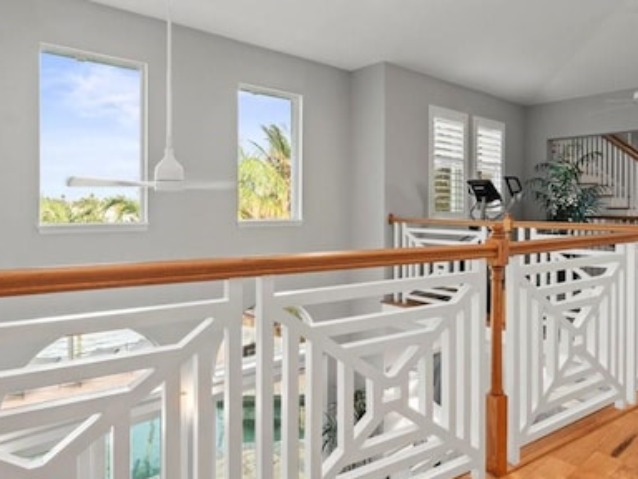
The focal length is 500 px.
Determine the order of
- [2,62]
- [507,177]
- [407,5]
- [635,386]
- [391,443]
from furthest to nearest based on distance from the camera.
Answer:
1. [507,177]
2. [407,5]
3. [2,62]
4. [635,386]
5. [391,443]

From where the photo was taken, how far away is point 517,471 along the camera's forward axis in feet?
7.36

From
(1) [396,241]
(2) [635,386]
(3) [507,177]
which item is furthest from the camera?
(3) [507,177]

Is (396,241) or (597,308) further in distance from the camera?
(396,241)

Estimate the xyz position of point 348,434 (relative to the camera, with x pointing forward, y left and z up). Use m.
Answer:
(1.76, -0.10, -0.65)

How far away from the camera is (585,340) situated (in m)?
2.66

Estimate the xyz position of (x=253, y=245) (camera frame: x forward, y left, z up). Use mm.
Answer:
(5166, 669, -42)

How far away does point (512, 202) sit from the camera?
22.2 feet

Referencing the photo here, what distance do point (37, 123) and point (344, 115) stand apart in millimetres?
3294

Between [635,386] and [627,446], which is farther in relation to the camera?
[635,386]

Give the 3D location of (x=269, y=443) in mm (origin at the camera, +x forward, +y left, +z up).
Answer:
(1609, 151, -621)

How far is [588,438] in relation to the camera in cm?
257

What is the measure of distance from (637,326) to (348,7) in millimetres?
3483

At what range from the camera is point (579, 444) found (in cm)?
249

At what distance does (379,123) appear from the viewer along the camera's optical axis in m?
5.66

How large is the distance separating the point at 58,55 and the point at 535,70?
5543 mm

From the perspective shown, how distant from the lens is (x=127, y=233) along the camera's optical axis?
4313 millimetres

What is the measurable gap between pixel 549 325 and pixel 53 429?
344 centimetres

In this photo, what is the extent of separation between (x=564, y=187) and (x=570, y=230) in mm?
2413

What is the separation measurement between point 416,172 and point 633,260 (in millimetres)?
3282

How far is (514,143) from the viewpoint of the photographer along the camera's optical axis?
24.8 ft

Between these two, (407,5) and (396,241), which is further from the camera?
(396,241)

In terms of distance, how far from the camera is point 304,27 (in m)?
4.79
